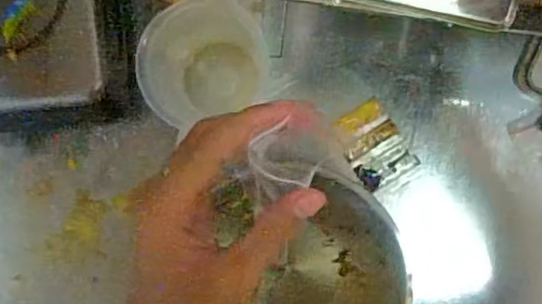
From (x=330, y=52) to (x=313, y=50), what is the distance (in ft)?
0.053

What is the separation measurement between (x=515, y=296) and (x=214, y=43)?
0.363m

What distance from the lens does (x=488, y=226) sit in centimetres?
55.0

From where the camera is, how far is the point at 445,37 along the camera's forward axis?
54.9cm

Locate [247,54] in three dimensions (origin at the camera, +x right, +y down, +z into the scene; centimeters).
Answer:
(-2.1, -9.0, 55.5)

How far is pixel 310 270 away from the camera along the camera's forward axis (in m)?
0.552

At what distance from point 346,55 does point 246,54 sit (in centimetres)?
9.3

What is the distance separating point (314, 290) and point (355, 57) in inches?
8.57

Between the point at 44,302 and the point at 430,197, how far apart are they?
37.7 centimetres

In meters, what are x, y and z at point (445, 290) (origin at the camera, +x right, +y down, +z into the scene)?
(0.157, 0.125, 0.540)

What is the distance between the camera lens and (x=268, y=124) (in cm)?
29.1

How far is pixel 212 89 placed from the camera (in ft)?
1.837

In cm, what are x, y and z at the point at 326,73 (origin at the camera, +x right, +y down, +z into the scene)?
(5.2, -7.4, 56.0)

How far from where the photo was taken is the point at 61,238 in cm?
57.0

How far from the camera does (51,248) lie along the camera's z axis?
0.573m

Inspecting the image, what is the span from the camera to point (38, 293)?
1.892 ft

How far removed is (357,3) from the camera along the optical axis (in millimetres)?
339

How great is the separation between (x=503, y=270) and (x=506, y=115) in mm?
143
